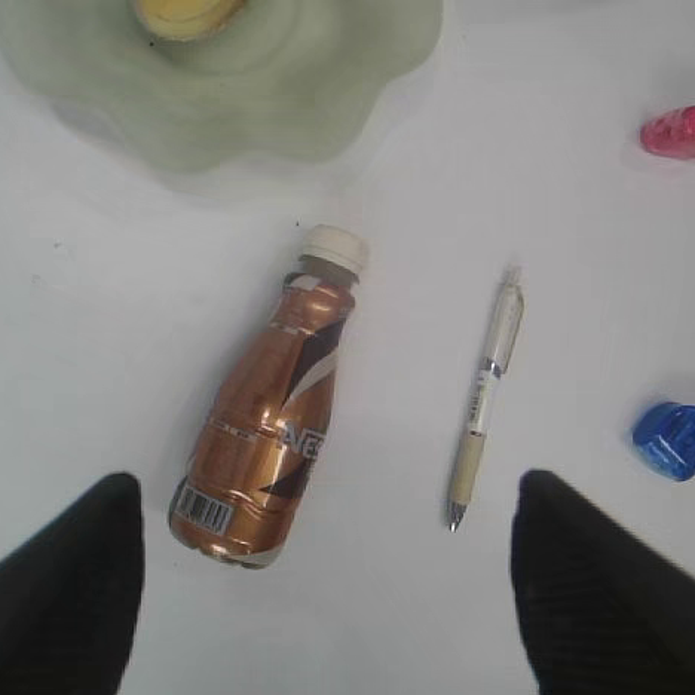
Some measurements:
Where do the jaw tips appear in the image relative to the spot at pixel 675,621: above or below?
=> Above.
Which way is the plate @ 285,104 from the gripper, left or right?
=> Left.
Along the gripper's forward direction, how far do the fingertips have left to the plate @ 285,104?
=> Approx. 30.1 cm.
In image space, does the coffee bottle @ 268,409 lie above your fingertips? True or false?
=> True.
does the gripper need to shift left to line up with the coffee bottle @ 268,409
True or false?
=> True.
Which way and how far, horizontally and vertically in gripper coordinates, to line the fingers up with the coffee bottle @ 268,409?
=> 2.5 cm to the left; 7.9 cm down.
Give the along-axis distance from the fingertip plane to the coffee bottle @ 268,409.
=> Approx. 19.7 cm.
